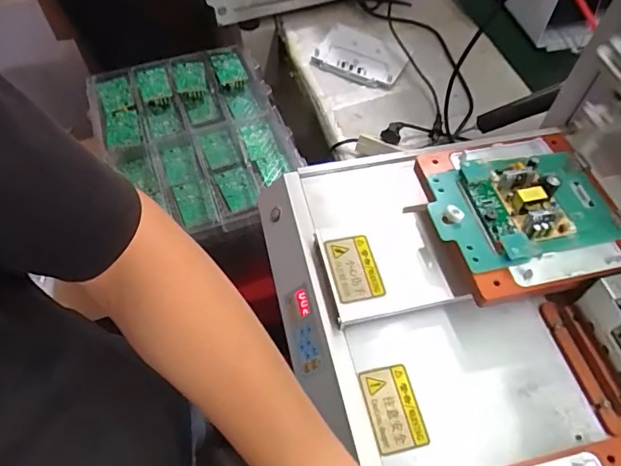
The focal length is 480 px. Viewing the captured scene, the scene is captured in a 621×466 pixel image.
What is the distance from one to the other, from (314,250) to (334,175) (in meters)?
0.125

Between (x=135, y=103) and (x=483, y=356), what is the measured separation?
84.6 cm

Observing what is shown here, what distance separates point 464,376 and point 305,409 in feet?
0.806

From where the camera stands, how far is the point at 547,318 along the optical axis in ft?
1.711

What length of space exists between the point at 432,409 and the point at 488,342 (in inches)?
3.91

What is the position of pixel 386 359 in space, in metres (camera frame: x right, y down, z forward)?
(0.080, 0.133, 0.499)

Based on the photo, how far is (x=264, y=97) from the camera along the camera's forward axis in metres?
1.036

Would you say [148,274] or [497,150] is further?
[497,150]

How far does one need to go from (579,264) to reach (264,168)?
584mm

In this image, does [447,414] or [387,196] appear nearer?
[447,414]

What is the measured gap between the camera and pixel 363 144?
0.807 metres

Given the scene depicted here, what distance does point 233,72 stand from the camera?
102.5 centimetres

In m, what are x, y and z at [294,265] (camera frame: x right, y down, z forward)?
(-0.020, 0.039, 0.581)

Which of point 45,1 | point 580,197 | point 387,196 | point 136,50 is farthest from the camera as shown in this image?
point 136,50

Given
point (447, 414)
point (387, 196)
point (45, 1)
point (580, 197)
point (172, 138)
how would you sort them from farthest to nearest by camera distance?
point (45, 1)
point (172, 138)
point (387, 196)
point (580, 197)
point (447, 414)

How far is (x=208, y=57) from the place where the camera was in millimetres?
1041

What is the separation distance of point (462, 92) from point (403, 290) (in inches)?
20.50

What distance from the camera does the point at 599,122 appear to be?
440mm

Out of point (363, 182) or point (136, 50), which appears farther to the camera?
point (136, 50)

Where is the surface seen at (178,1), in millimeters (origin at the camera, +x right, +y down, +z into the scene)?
(-427, -749, 1538)

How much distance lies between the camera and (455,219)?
0.512m

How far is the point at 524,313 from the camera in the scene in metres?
0.531

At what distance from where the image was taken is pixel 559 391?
1.577ft
